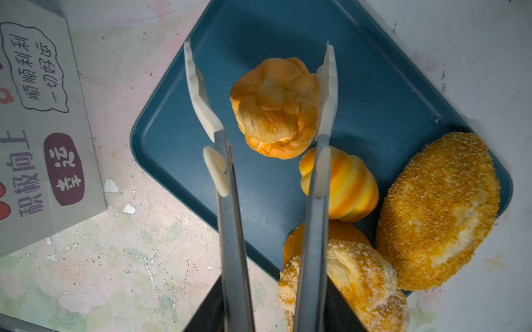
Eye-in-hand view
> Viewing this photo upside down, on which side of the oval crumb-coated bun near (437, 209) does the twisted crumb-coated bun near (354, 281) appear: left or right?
right
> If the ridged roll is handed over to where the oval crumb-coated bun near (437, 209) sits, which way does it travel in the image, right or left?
right
